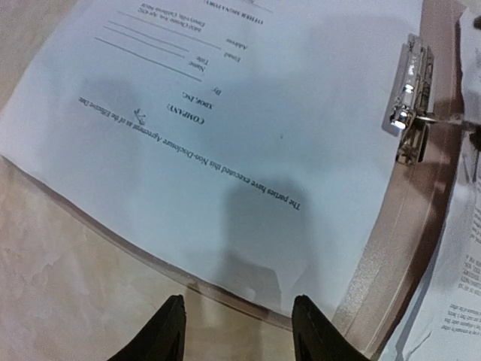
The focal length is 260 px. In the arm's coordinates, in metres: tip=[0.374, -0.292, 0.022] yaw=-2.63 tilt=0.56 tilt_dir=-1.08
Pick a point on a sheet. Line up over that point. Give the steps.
Sheet: at (248, 113)
Spot straight below the gripper: (238, 296)
Error right in the picture ≈ 0.005 m
Error up in the picture ≈ 0.086 m
Picture right, in the arm's axes = (cos(yaw), sin(yaw)) = (cos(-2.63), sin(-2.63)) = (-0.872, -0.490)
Picture up, in the arm's axes = (-sin(yaw), cos(yaw)) = (0.490, -0.872)
Move = error right × picture right + error up × picture up = 0.005 × (-0.872, -0.490) + 0.086 × (0.490, -0.872) = (0.038, -0.077) m
Target = tip + move = (0.374, -0.292) + (0.038, -0.077) = (0.412, -0.369) m
Distance to move = √(0.038² + (-0.077)²) = 0.086 m
Already lined up (within 0.02 m)? 0.086 ≥ 0.02, so no
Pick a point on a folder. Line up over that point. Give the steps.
Folder: at (402, 241)
Spot straight below the gripper: (238, 296)
Error right in the picture ≈ 0.087 m
Error up in the picture ≈ 0.021 m
Picture right, in the arm's axes = (cos(yaw), sin(yaw)) = (cos(-2.63), sin(-2.63)) = (-0.872, -0.490)
Picture up, in the arm's axes = (-sin(yaw), cos(yaw)) = (0.490, -0.872)
Move = error right × picture right + error up × picture up = 0.087 × (-0.872, -0.490) + 0.021 × (0.490, -0.872) = (-0.066, -0.061) m
Target = tip + move = (0.374, -0.292) + (-0.066, -0.061) = (0.308, -0.353) m
Distance to move = √((-0.066)² + (-0.061)²) = 0.090 m
Already lined up (within 0.02 m)? 0.090 ≥ 0.02, so no
